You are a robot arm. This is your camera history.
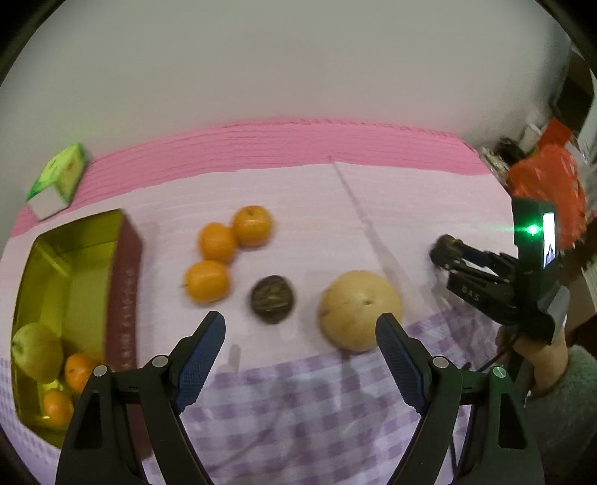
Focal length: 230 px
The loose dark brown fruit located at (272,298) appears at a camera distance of 177 mm.
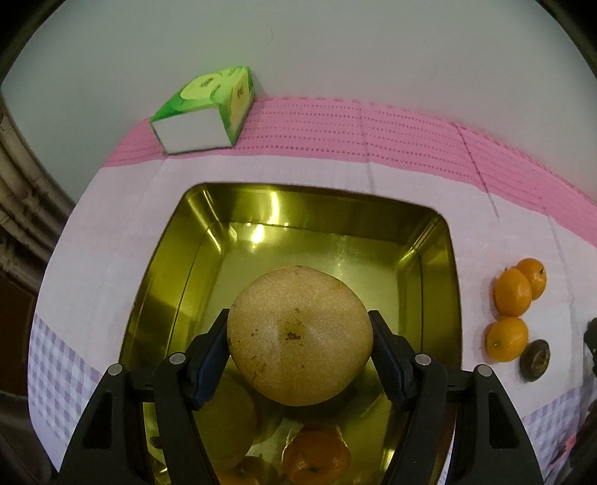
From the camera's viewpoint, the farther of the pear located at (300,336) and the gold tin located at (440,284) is the gold tin.
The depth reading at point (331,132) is 240 mm.
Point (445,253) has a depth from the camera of 117 mm.
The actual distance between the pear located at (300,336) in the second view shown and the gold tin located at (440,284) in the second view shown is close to 95 mm.
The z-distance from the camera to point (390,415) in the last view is 111 mm.
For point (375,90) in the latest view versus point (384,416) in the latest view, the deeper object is point (375,90) in the latest view.
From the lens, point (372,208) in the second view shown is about 139 mm away.
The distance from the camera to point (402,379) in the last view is 66 mm.
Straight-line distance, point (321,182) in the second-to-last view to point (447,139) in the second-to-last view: 431 mm.
